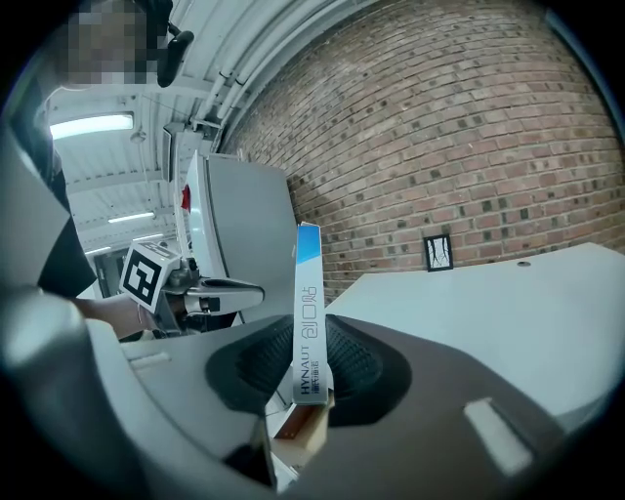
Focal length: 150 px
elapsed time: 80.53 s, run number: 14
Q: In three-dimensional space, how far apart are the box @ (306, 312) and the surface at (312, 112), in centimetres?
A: Around 113.4 cm
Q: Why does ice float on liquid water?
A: Ice floats because water expands as it freezes, making ice less dense than liquid water.
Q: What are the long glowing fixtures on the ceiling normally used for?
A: They are normally used to light up the room.
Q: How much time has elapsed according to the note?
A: The elapsed time is 80.53 s.
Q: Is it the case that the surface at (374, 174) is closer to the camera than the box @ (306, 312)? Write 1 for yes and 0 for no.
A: 0
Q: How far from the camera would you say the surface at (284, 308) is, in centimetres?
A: Around 79.7 cm
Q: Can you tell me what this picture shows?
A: A fisheye view shows a gripper holding a slim packet with a blue end, with a white surface, a brick wall and part of a person around it.
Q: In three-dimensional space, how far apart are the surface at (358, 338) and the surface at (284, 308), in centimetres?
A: Around 81.4 cm
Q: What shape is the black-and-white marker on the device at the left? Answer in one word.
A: Square
